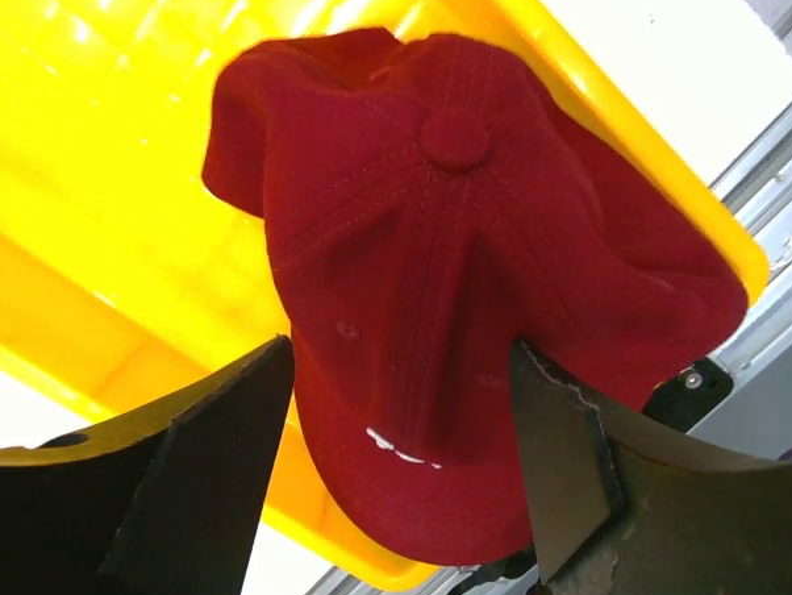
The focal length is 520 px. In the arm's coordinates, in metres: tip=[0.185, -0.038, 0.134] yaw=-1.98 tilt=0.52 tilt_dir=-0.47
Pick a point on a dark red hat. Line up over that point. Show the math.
Dark red hat: at (434, 274)
Spot straight below the gripper: (399, 345)
Gap right in the picture ≈ 0.009 m
Gap up in the picture ≈ 0.024 m
Picture right, in the arm's axes = (cos(yaw), sin(yaw)) = (cos(-1.98), sin(-1.98)) = (-0.398, -0.917)
Picture up, in the arm's axes = (-sin(yaw), cos(yaw)) = (0.917, -0.398)
Move = gap right × picture right + gap up × picture up = 0.009 × (-0.398, -0.917) + 0.024 × (0.917, -0.398) = (0.018, -0.018) m
New position = tip + move = (0.185, -0.038) + (0.018, -0.018) = (0.203, -0.056) m
Distance to move = √(0.018² + (-0.018)²) = 0.025 m
Lined up before the move (within 0.02 m)? 0.025 ≥ 0.02, so no
